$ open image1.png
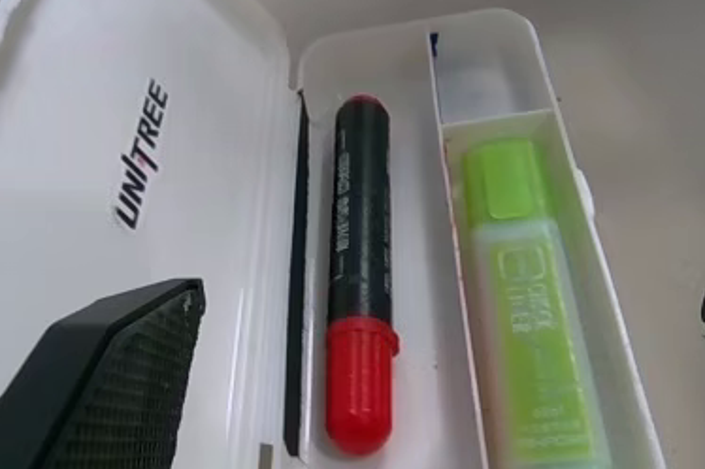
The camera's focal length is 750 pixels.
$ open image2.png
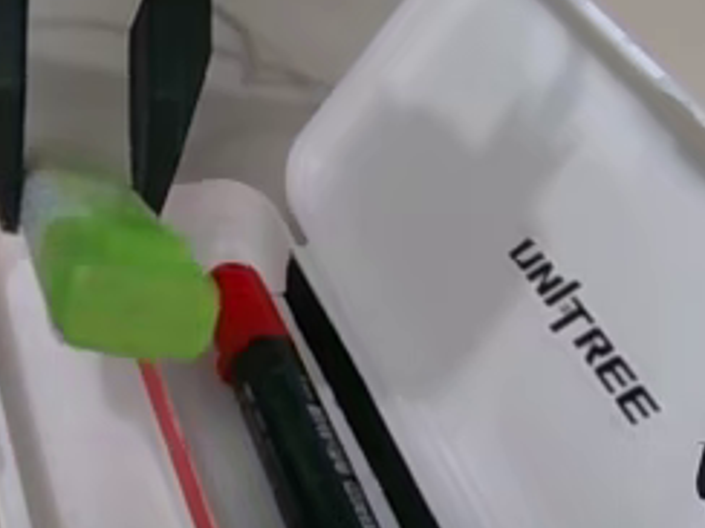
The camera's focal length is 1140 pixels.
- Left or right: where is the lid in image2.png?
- right
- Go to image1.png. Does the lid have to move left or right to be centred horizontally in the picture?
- right
